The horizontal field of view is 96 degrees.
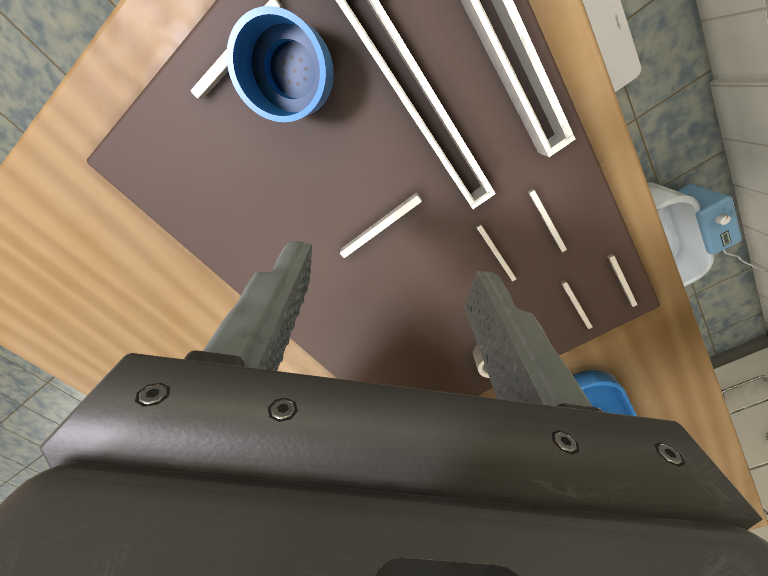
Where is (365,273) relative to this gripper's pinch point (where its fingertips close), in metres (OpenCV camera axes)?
(-0.019, -0.007, 0.137)

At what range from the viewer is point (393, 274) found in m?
0.290

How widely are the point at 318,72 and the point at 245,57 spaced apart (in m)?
0.040

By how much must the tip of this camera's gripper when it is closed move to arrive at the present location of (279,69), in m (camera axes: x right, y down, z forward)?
(-0.068, -0.130, 0.059)

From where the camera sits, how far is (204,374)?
2.39 inches

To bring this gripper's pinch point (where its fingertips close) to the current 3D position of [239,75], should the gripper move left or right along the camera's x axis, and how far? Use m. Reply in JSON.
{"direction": "left", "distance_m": 0.080}

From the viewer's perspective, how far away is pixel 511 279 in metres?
0.288

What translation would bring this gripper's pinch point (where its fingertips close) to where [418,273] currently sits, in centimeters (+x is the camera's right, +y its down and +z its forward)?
(2.5, -0.7, 13.7)

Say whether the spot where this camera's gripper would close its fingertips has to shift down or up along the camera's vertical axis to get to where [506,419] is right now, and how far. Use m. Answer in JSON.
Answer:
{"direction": "down", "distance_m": 0.030}

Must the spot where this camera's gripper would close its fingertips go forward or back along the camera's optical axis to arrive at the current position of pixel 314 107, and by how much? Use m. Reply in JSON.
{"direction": "forward", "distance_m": 0.033}

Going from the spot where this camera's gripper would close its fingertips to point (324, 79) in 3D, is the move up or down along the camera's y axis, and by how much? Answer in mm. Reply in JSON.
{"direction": "up", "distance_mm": 103}

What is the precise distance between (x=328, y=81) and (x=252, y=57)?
0.050 meters

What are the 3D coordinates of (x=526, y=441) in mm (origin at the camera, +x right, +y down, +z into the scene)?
(25, 27, 61)

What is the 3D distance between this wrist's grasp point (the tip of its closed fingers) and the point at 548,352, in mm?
71

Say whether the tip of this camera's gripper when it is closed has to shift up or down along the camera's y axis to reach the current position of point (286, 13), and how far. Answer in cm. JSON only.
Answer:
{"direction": "up", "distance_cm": 12.7}

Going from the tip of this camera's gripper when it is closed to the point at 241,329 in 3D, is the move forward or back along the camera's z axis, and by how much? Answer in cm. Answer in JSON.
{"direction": "back", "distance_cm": 6.2}

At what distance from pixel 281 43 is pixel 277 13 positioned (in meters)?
0.043

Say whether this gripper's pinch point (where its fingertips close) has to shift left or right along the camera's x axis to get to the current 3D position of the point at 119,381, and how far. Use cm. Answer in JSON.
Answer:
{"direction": "left", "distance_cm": 4.7}

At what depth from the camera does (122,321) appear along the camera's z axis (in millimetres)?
325

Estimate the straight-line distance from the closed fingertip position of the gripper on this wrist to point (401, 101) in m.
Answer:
0.137
